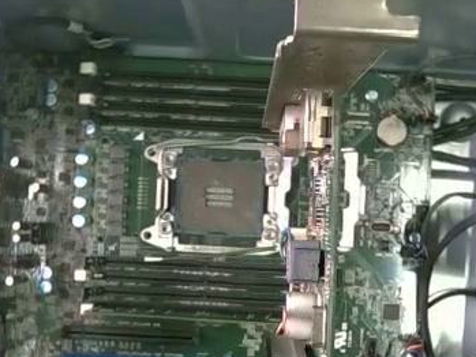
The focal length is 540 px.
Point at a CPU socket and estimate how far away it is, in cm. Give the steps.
Location: (221, 192)
Edge pixels: (158, 193), (284, 200)
Size in pixels = √((284 - 158)² + (200 - 193)²) = 126 px
Actual size ≈ 8.5 cm
Depth = focal length · actual size / size in pixels = 540 · 8.5 / 126 = 36.4 cm
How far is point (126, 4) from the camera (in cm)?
26.7
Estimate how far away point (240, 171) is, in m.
0.361
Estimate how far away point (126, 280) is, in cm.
36.2
